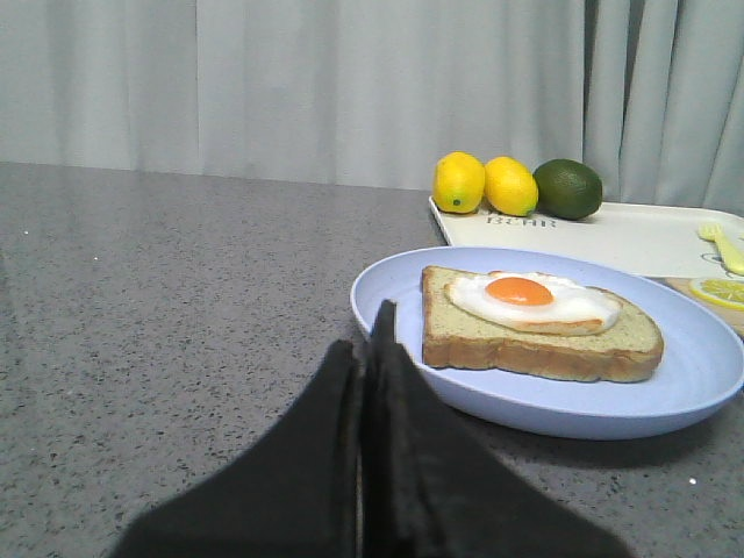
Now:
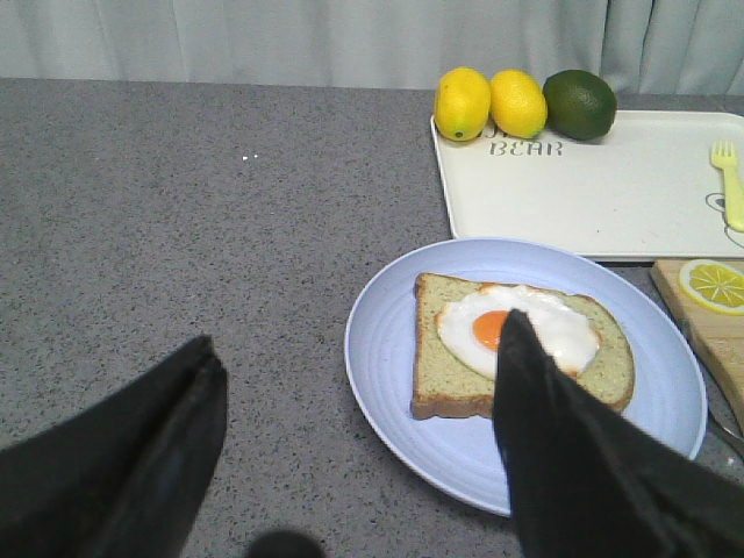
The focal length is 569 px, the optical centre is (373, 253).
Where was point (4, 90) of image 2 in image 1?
[24, 170]
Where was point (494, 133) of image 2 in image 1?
[490, 212]
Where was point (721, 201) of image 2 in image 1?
[717, 258]
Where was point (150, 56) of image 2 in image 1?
[169, 149]
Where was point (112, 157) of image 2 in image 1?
[120, 208]
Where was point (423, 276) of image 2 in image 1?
[430, 267]
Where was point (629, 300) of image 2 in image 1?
[644, 291]
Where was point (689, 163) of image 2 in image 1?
[679, 237]
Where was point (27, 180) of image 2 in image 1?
[32, 216]
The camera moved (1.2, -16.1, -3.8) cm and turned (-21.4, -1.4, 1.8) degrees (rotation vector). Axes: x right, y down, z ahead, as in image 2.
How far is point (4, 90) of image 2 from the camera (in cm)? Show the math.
In image 1: (24, 170)
Lens distortion: small
With the camera's turn undone = (24, 170) rotated by (21.4, 1.4, -1.8) degrees = (-8, -55)
Disparity in y = -55 − 90 = -145 px
Pixels from centre = -55 − 253 = -308 px
Depth = (focal length × move down − pixels from centre × move ahead) ÷ disparity = (569 × (-16.1) − (-308) × (-3.8)) ÷ (-145) = (-9160.9 − 1170.4) ÷ (-145) = -10331.3 ÷ (-145) = 71.3 cm
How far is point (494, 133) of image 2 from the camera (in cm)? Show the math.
In image 1: (490, 212)
Lens distortion: small
With the camera's turn undone = (490, 212) rotated by (21.4, 1.4, -1.8) degrees = (513, -24)
Disparity in y = -24 − 133 = -157 px
Pixels from centre = -24 − 253 = -277 px
Depth = (focal length × move down − pixels from centre × move ahead) ÷ disparity = (569 × (-16.1) − (-277) × (-3.8)) ÷ (-157) = (-9160.9 − 1052.6) ÷ (-157) = -10213.5 ÷ (-157) = 65.1 cm
